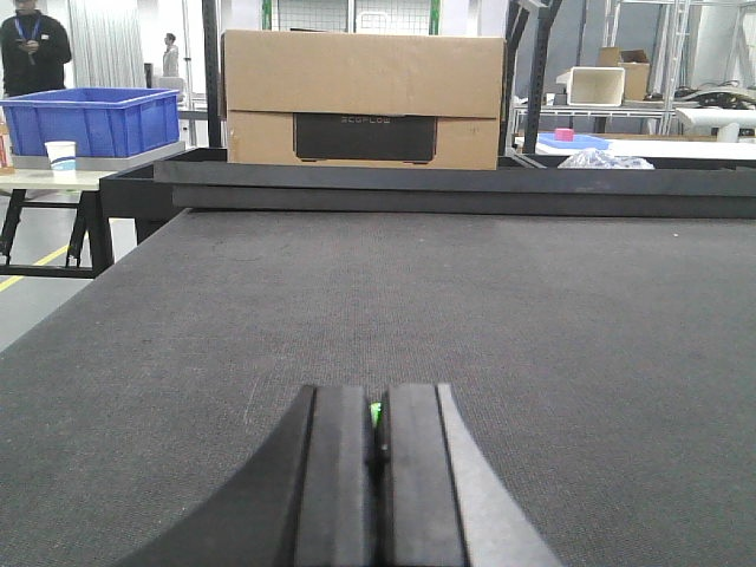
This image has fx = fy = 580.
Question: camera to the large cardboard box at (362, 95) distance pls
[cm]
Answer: 92.1 cm

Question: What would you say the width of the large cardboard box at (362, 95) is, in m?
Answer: 0.201 m

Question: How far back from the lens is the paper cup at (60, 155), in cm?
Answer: 134.7 cm

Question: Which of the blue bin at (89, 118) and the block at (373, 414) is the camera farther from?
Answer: the blue bin

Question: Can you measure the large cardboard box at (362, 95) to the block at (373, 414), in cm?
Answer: 87.0 cm

